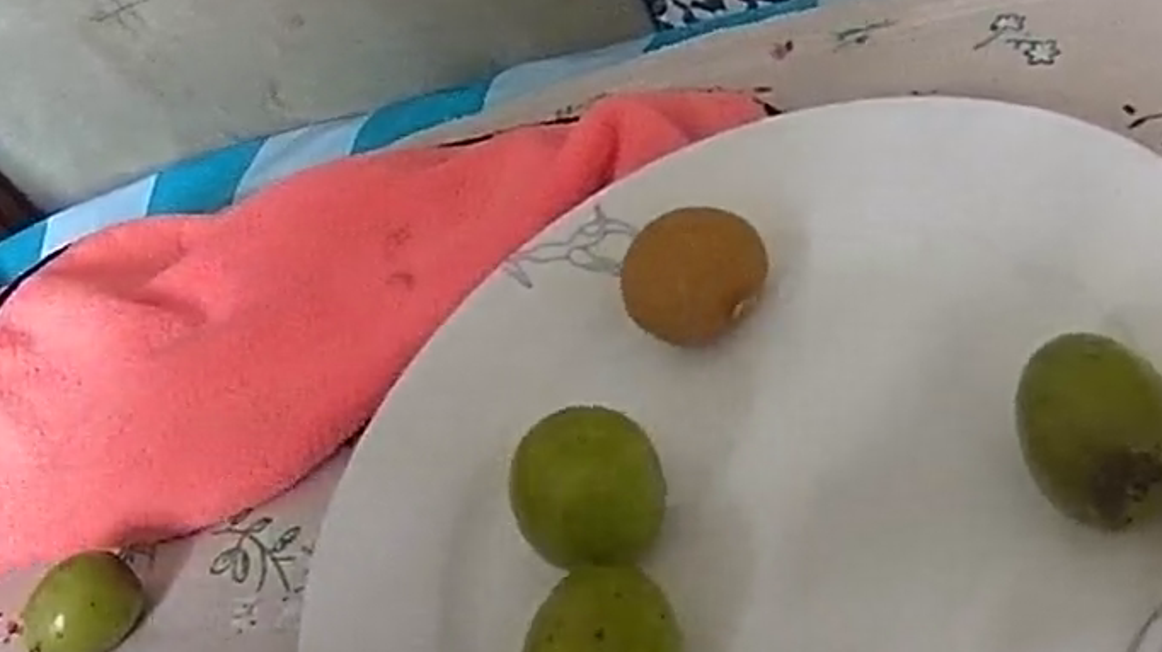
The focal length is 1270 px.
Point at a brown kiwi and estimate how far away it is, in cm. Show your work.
Location: (690, 276)
Edge pixels: (657, 337), (729, 212)
Size in the image = sqrt((729 - 657)^2 + (337 - 212)^2) = 144 px
Real size ≈ 3.1 cm
Depth = focal length * real size / size in the image = 1270 * 3.1 / 144 = 27.3 cm
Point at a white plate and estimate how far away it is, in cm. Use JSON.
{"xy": [861, 560], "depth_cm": 22.6}
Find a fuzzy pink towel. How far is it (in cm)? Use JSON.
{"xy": [171, 377], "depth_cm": 33.0}
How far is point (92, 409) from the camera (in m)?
0.34
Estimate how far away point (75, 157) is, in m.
0.52
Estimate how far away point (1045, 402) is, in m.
0.20
